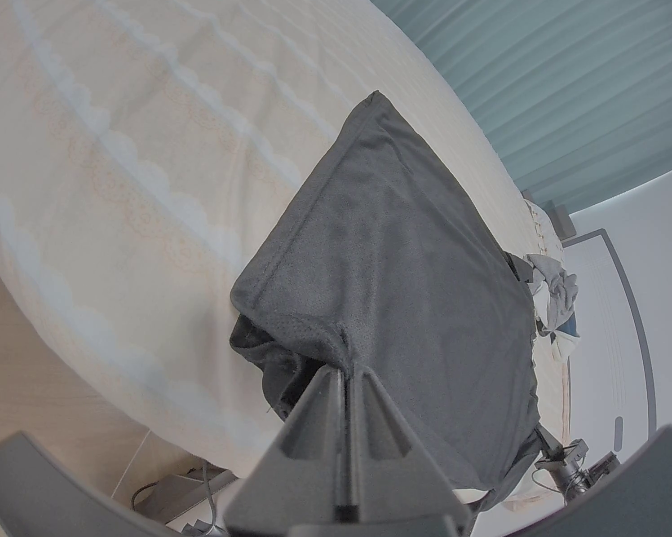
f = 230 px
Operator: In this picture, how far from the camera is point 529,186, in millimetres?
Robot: 1337mm.
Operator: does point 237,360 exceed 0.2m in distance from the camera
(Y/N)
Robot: N.
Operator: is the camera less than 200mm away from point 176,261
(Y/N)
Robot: Y.
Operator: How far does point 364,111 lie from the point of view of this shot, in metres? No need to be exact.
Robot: 0.24m.
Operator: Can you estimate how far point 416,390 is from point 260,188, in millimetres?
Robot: 189mm.
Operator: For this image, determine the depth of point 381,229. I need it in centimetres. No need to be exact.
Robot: 19cm.
